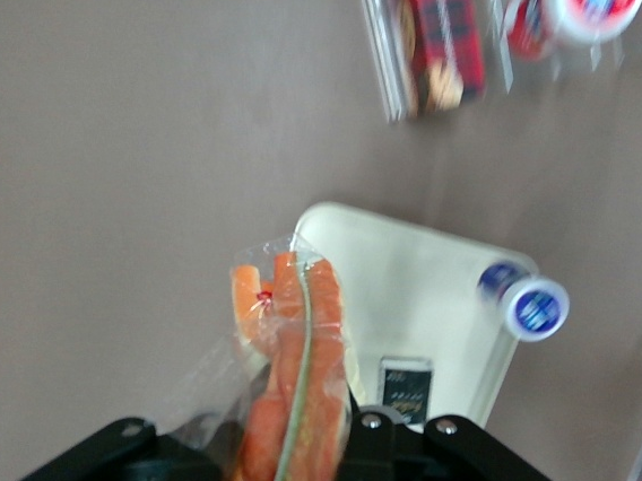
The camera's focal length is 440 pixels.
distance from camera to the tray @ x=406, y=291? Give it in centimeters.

46.3 centimeters.

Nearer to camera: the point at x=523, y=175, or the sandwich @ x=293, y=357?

The sandwich @ x=293, y=357.

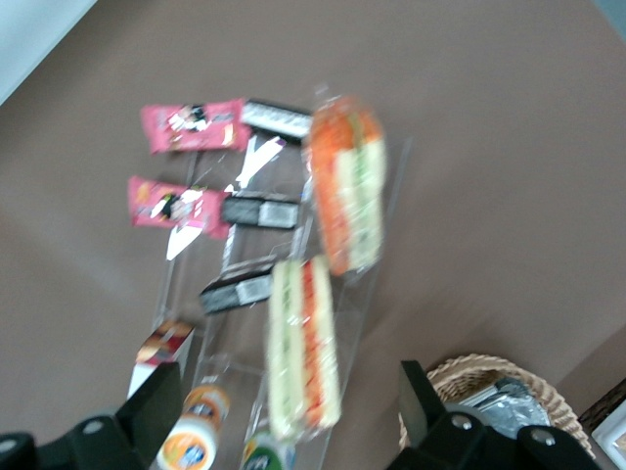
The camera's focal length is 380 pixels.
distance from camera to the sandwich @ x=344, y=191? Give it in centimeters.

27.1 centimeters.

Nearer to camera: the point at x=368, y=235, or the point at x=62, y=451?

The point at x=62, y=451.

